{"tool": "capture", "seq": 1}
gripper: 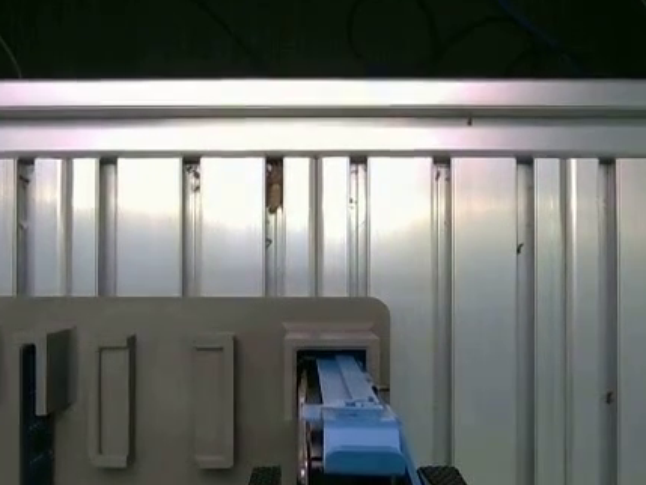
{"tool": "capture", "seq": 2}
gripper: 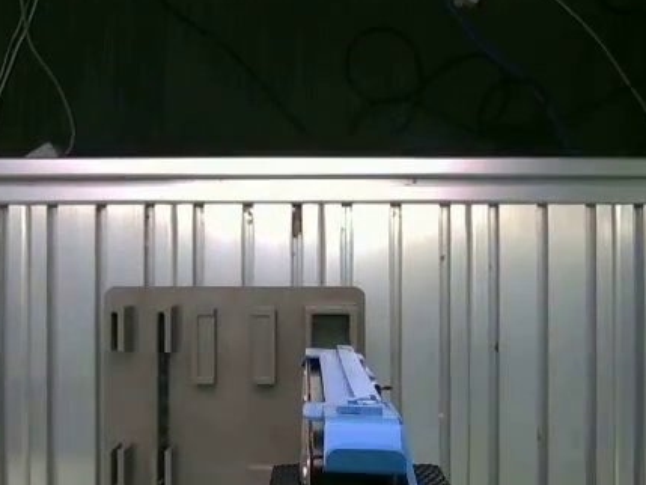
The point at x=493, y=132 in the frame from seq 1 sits 29 centimetres from the camera.
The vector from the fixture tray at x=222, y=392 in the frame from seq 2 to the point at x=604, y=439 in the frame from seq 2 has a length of 31 centimetres.
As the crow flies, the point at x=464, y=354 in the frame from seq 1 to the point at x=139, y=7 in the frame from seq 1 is 107 centimetres.
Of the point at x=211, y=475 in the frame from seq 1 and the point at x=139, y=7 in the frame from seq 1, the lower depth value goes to the point at x=211, y=475 in the frame from seq 1.
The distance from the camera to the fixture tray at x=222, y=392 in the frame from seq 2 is 47 centimetres.
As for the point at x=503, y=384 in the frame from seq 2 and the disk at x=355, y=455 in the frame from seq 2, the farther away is the point at x=503, y=384 in the frame from seq 2.
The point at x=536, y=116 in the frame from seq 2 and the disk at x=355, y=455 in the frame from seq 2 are 132 centimetres apart.
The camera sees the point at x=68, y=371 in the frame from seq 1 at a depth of 27 centimetres.
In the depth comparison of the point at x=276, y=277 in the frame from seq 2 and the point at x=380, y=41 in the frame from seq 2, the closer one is the point at x=276, y=277 in the frame from seq 2.
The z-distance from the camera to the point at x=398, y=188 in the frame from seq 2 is 49 centimetres.
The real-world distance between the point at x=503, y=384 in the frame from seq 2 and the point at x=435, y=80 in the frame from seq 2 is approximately 97 centimetres.
